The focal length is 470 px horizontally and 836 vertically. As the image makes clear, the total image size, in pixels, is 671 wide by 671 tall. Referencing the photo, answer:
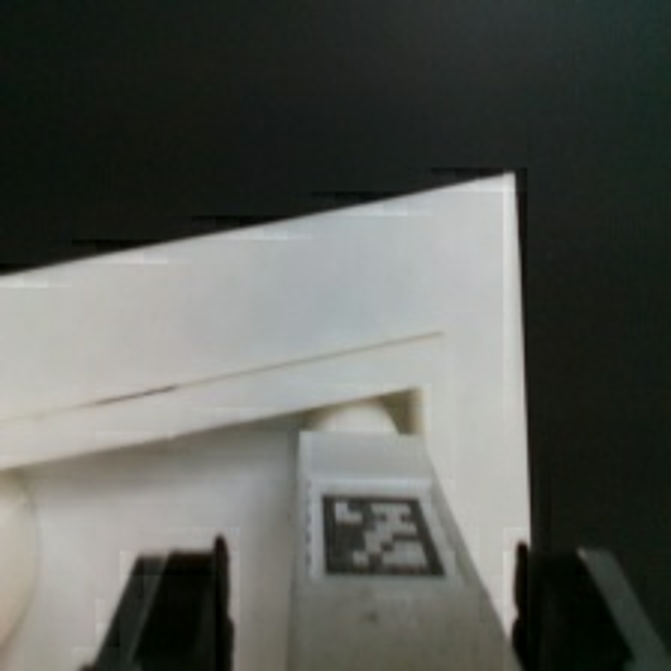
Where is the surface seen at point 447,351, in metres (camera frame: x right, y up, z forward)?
(0.027, -0.003, 0.119)

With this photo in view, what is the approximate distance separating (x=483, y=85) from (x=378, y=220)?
0.050m

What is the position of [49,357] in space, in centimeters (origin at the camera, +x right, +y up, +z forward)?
(-7.2, -0.4, 11.7)

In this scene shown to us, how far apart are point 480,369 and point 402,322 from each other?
2.1cm

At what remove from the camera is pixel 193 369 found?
0.117 meters

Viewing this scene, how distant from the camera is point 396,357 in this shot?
0.388 feet

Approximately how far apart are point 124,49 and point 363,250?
0.081 meters

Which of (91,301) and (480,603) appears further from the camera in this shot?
(91,301)

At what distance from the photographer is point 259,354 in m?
0.117

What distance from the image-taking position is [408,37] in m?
0.141

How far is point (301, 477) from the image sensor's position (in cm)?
9.7

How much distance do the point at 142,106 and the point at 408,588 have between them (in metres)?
0.116

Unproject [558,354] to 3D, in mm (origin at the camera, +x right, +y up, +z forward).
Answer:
(69, -4, 150)

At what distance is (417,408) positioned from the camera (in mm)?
120

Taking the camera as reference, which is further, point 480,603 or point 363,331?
point 363,331

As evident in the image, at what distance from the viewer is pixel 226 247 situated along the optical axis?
0.115m

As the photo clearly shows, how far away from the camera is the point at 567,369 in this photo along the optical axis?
0.150 metres

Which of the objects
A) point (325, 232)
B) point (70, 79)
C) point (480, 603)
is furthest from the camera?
point (70, 79)

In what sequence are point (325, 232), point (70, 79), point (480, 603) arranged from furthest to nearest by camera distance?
point (70, 79) → point (325, 232) → point (480, 603)

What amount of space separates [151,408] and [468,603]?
0.084m

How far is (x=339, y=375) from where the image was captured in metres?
0.118

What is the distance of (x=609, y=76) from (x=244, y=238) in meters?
0.113

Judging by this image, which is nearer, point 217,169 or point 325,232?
point 325,232
